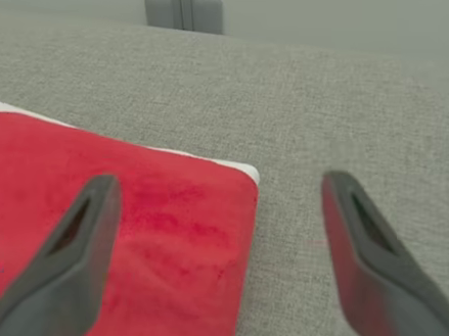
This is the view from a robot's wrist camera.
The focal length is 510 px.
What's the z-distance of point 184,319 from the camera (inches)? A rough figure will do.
About 6 inches.
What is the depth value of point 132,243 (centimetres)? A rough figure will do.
It's 17 centimetres away.
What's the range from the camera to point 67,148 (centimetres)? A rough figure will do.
About 19 centimetres from the camera.
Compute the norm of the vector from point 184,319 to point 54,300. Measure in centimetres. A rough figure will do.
Somewhere around 8 centimetres.
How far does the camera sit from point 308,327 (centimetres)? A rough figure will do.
I'd estimate 19 centimetres.
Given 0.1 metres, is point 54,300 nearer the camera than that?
yes
